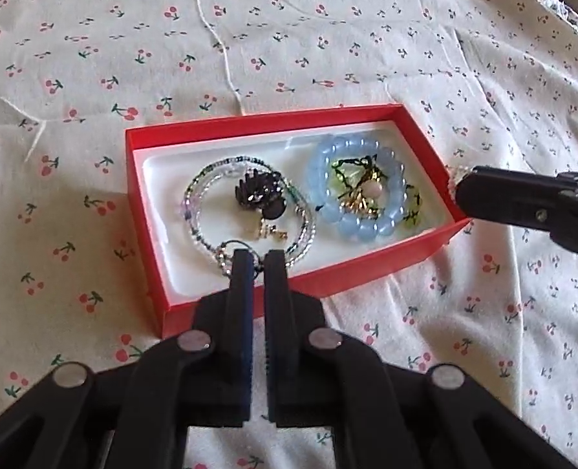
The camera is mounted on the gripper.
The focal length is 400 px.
Estimate the camera's range to the point at (121, 243). Answer in centimetres.

19.9

Not the pixel distance, the real one: how far is the point at (342, 172) from the point at (121, 243)? Answer in centimetres.

12.9

Which lies at a shorter distance from the camera: the point at (567, 157) or the point at (231, 467)?

point at (231, 467)

whats closer to the camera the point at (516, 7) or the point at (519, 253)

point at (519, 253)

How far away does the point at (429, 289) sit from the point where this was shot? Answer in centimetres.

25.4

camera to the point at (342, 172) distance pls
Answer in centimetres.

22.6

how far is the point at (429, 289) from the point at (516, 7) in real life
Answer in centimetres.

48.7

distance the point at (567, 157) and the point at (231, 467)
Answer in centimetres.

44.9

